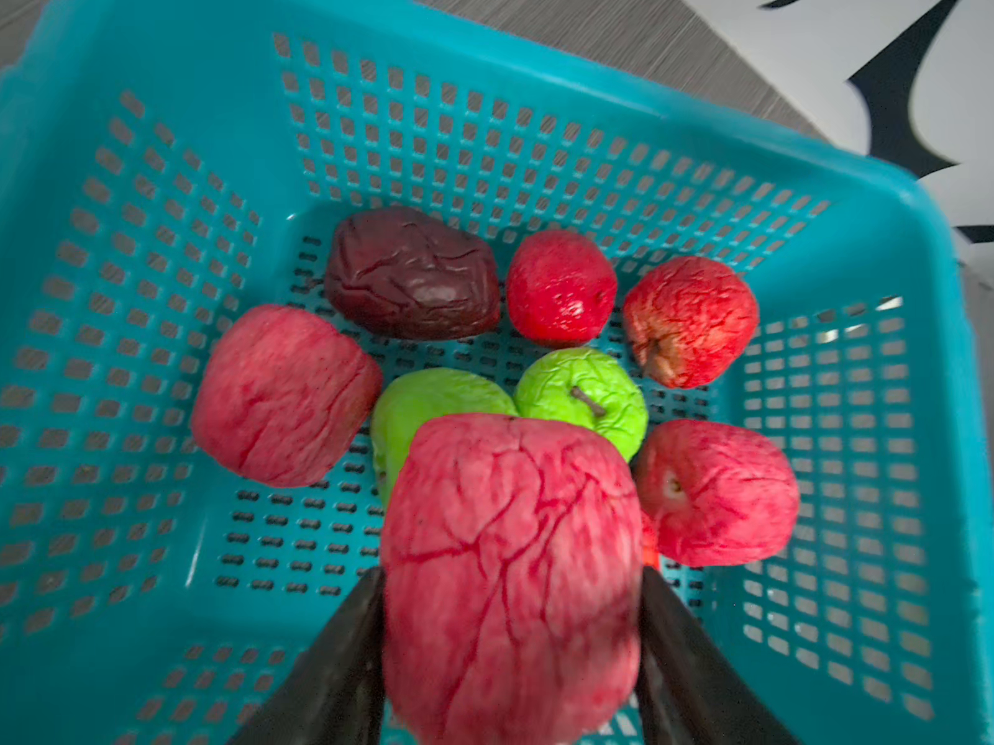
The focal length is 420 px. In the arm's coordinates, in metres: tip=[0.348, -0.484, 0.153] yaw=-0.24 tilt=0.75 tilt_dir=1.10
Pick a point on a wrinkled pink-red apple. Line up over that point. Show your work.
Wrinkled pink-red apple: pixel (509, 582)
Spot straight below the gripper: (499, 597)
Gap right in the image ≈ -0.004 m
Gap up in the image ≈ 0.008 m
Image right, in the arm's axes = (cos(yaw), sin(yaw)) = (cos(-0.24), sin(-0.24)) = (0.971, -0.238)
Image up, in the arm's axes = (-sin(yaw), cos(yaw)) = (0.238, 0.971)
Move = gap right × image right + gap up × image up = -0.004 × (0.971, -0.238) + 0.008 × (0.238, 0.971) = (-0.002, 0.009) m
Target = tip + move = (0.348, -0.484) + (-0.002, 0.009) = (0.346, -0.475) m
Length of the move = √((-0.002)² + 0.009²) = 0.009 m
Lined up before the move (within 0.02 m)? 0.009 < 0.02, so yes
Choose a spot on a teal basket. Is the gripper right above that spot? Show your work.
Teal basket: pixel (90, 324)
Spot straight below the gripper: (499, 597)
Gap right in the image ≈ -0.128 m
Gap up in the image ≈ 0.072 m
Image right, in the arm's axes = (cos(yaw), sin(yaw)) = (cos(-0.24), sin(-0.24)) = (0.971, -0.238)
Image up, in the arm's axes = (-sin(yaw), cos(yaw)) = (0.238, 0.971)
Move = gap right × image right + gap up × image up = -0.128 × (0.971, -0.238) + 0.072 × (0.238, 0.971) = (-0.107, 0.100) m
Target = tip + move = (0.348, -0.484) + (-0.107, 0.100) = (0.241, -0.384) m
Length of the move = √((-0.107)² + 0.100²) = 0.146 m
Lined up (within 0.02 m)? 0.146 ≥ 0.02, so no
